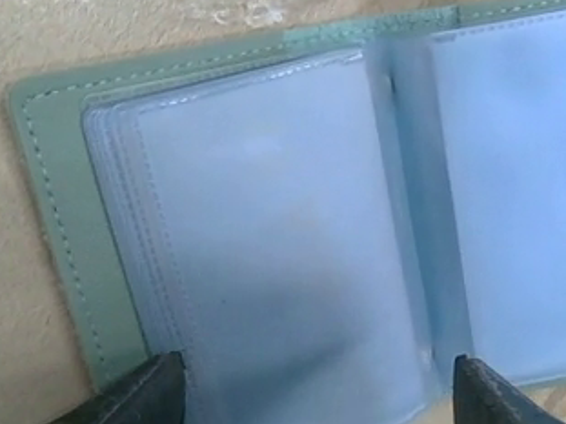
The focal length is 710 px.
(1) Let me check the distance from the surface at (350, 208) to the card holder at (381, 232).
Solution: 1.1 centimeters
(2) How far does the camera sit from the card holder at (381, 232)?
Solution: 16.7 centimeters
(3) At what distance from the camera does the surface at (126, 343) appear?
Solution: 15.2 centimeters
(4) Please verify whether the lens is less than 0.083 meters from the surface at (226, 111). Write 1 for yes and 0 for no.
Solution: 0
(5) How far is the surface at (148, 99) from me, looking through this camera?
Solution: 14.2 centimeters
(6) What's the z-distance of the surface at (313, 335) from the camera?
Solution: 16.3 centimeters
